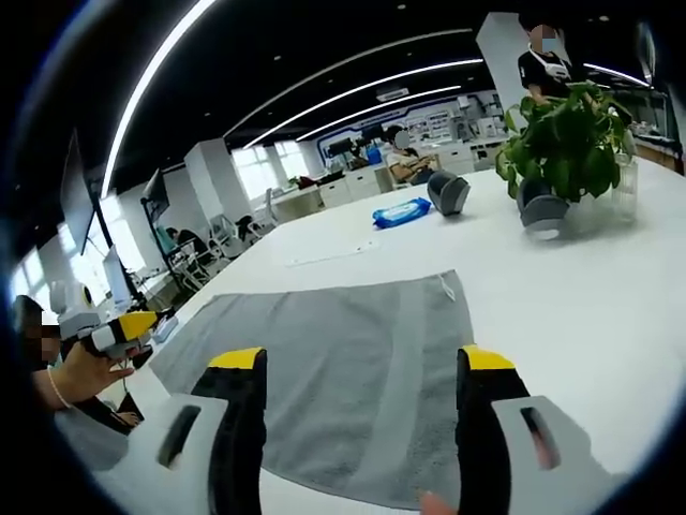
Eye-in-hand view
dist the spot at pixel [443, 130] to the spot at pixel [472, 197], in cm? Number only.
578.7
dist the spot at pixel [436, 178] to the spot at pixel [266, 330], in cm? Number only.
60.5
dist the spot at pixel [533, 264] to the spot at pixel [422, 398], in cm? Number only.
27.1
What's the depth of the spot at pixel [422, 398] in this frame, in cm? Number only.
18.5
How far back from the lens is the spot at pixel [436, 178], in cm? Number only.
63.0
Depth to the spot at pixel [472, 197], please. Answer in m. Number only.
0.639
